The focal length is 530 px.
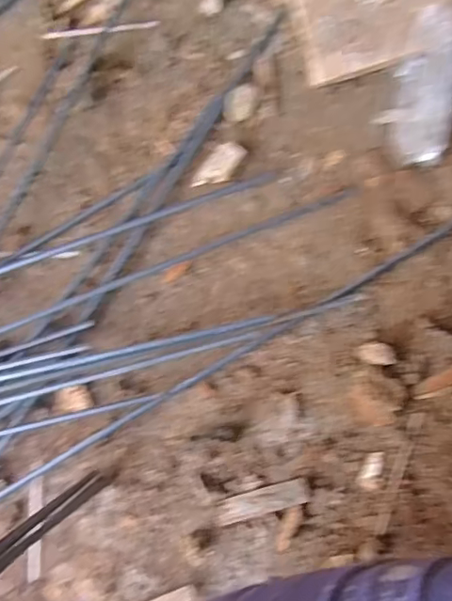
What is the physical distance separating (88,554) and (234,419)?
0.187 m

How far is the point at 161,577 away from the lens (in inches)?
18.37

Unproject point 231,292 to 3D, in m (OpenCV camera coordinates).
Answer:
(0.004, -0.006, 0.501)

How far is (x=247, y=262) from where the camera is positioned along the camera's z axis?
501 mm

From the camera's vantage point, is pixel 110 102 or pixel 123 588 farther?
pixel 110 102

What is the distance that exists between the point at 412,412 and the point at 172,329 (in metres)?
0.230

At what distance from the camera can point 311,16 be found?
0.508m

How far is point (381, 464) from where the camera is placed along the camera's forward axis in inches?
18.35

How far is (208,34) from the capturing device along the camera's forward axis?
0.522 metres

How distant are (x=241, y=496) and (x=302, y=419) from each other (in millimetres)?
89

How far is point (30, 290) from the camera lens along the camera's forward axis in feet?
1.678

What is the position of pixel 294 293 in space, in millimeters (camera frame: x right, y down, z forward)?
(63, -5, 498)

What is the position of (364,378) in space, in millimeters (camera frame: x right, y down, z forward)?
(120, 69, 465)

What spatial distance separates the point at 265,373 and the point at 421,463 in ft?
0.516

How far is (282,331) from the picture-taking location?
1.601 ft

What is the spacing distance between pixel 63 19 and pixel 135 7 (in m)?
0.071

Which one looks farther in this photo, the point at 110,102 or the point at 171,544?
the point at 110,102

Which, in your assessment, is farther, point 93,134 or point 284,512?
point 93,134

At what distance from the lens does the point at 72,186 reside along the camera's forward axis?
515mm

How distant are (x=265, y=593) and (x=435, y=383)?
291 millimetres

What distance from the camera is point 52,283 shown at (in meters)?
0.508
